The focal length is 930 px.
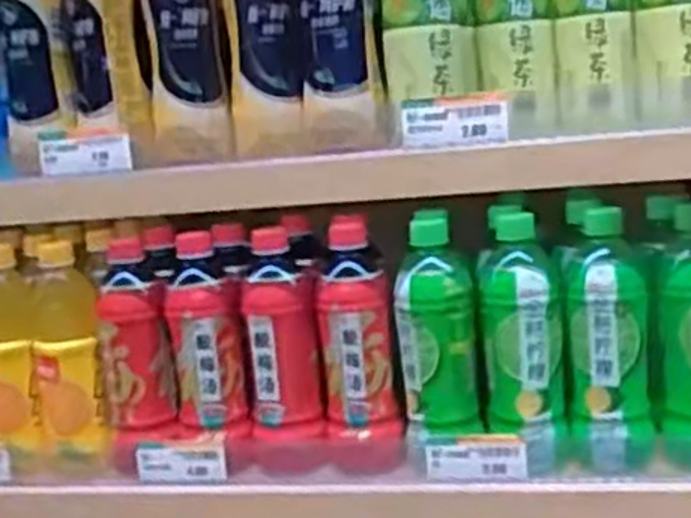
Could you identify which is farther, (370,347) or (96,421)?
(96,421)

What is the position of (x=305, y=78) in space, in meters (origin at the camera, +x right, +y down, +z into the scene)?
(-0.032, -0.147, 0.761)

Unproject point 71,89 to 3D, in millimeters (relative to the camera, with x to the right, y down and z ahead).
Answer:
(-234, -145, 801)

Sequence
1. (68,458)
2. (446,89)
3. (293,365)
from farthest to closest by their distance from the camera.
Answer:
(68,458)
(293,365)
(446,89)

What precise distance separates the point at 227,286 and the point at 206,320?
0.115ft

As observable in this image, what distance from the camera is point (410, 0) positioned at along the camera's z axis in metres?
0.721

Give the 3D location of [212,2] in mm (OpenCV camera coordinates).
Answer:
(-109, -211, 765)

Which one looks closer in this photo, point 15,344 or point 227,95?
point 227,95

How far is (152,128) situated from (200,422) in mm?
258

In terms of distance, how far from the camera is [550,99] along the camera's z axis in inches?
30.69

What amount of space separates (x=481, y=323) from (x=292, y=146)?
214 mm

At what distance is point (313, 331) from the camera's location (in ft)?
2.643

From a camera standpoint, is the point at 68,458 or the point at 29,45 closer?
the point at 29,45

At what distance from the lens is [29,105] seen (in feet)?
2.612

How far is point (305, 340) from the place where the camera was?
2.638 ft

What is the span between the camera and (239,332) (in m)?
0.820

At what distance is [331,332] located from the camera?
77.8 cm

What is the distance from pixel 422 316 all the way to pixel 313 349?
10.5 cm

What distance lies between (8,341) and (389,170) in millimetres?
396

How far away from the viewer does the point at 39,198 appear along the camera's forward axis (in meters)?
0.824

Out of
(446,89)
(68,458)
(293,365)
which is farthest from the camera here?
(68,458)

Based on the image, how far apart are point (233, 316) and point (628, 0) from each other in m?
0.420

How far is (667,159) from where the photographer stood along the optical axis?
0.680 m
